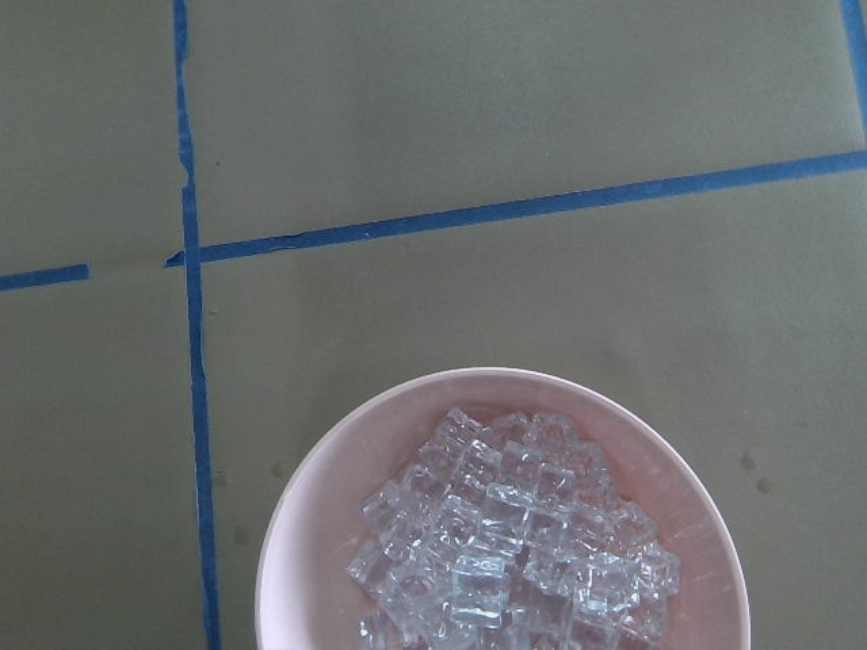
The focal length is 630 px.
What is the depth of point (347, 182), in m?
0.389
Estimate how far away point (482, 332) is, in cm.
36.8
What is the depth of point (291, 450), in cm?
37.8
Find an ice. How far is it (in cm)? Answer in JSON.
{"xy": [480, 581], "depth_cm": 30.9}
